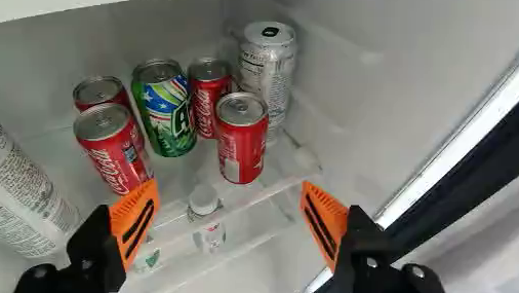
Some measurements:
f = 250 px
Compared to the green can at (163,112), is the tall white can at (268,75) more to the left or to the right in this photo?
1. left 2. right
Answer: 2
Pick the red can at (242,143) as your reference: is the green can at (163,112) to the left or to the right in the frame?
1. right 2. left
Answer: 2
Moving the red can at (242,143) toward the tall white can at (268,75): up or down, as seen in the picture?
1. down 2. up
Answer: 2
Would the green can at (163,112) turn out narrow enough for fingers spreading to 10 cm?
1. Yes 2. No
Answer: 1
